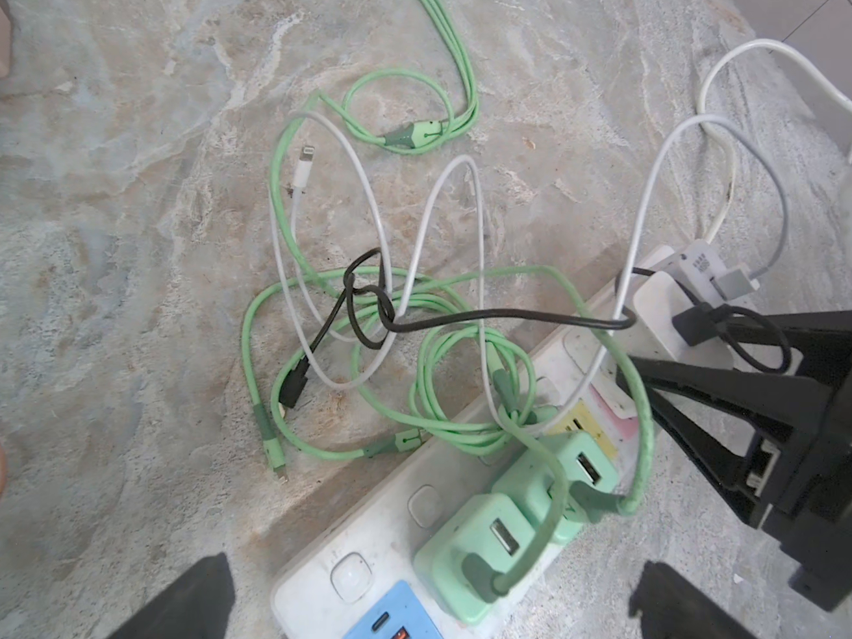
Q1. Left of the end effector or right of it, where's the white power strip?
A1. left

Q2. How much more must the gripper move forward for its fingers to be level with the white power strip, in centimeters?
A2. 6.5 cm

